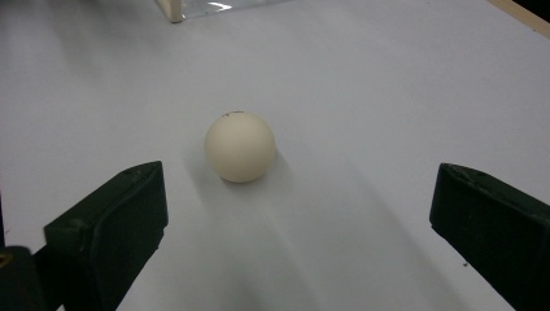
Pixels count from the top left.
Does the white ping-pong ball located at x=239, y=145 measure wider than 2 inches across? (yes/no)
no
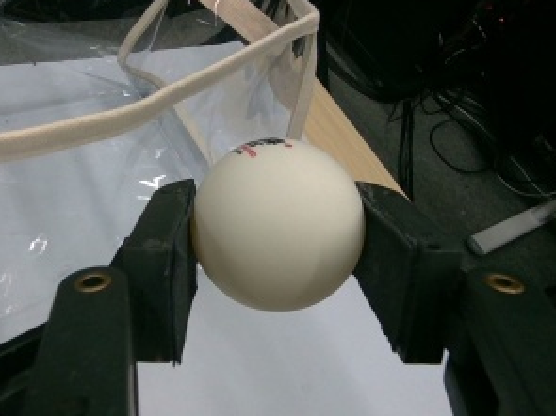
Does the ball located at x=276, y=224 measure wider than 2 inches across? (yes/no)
no
